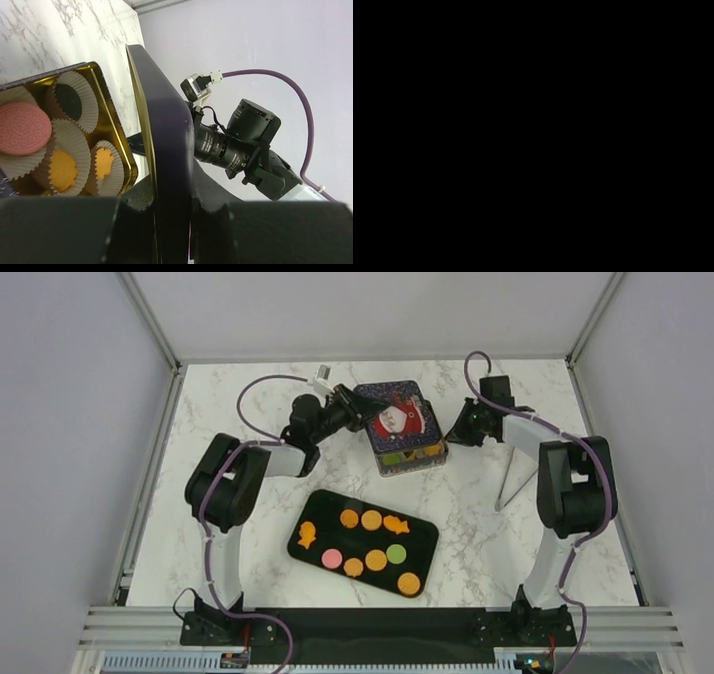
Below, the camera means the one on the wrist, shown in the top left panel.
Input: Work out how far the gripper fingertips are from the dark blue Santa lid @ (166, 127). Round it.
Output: 8 centimetres
